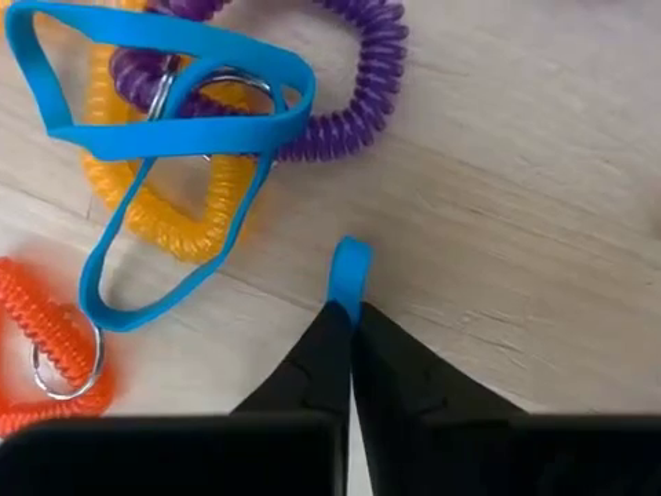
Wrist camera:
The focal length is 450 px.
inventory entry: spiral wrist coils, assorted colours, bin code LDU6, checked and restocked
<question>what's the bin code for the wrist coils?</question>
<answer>LDU6</answer>
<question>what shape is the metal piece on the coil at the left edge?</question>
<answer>it's a round ring.</answer>
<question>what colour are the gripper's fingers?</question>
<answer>black</answer>
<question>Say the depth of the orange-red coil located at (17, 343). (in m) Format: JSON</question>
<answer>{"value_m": 0.114}</answer>
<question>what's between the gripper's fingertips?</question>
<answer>a blue rubbery band</answer>
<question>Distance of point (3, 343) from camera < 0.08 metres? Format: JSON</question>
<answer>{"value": false}</answer>
